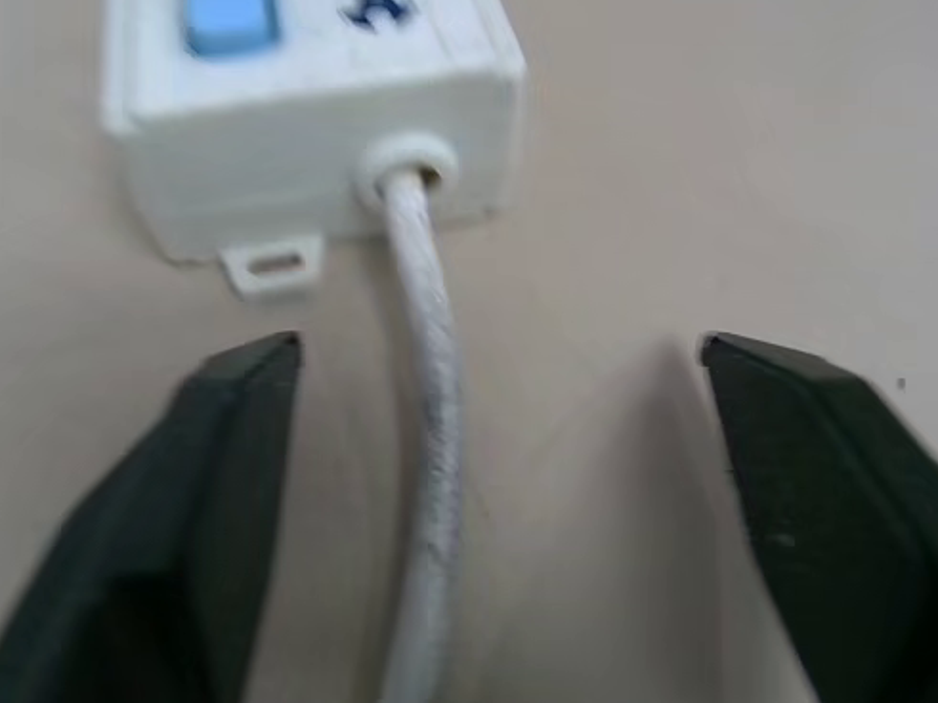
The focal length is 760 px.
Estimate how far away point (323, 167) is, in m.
0.112
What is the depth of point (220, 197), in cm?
11.3
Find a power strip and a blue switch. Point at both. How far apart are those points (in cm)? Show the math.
Power strip: at (310, 42), depth ≈ 10.7 cm
Blue switch: at (230, 10), depth ≈ 10.5 cm
Difference across the image ≈ 1.2 cm
Depth difference = 10.7 − 10.5 = 0.2 cm
Straight-line distance = √(difference across the image² + depth difference²) = √(1.2² + 0.2²) = 1.2 cm
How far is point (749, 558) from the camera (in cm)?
10.0
